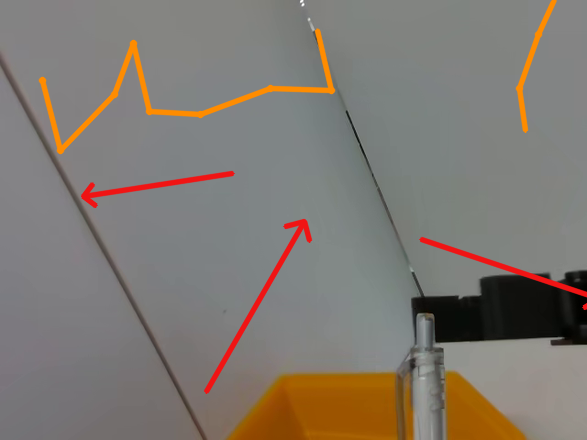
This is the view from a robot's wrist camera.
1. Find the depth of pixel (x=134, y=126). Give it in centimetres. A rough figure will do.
About 47 cm
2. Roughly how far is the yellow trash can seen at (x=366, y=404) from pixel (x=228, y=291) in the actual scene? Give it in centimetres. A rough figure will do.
About 16 cm
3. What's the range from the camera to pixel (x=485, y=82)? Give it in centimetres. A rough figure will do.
About 61 cm
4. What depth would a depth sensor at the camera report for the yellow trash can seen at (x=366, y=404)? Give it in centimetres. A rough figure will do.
About 48 cm
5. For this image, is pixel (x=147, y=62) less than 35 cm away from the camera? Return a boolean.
False
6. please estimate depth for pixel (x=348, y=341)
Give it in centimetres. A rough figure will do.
About 64 cm
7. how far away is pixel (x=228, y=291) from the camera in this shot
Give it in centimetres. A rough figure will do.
About 51 cm
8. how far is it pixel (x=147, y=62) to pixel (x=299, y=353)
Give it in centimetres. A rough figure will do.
About 31 cm
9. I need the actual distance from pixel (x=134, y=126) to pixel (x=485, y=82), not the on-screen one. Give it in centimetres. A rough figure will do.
About 38 cm
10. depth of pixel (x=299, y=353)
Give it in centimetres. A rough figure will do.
About 57 cm
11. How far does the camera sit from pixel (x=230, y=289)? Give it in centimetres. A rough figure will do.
About 52 cm
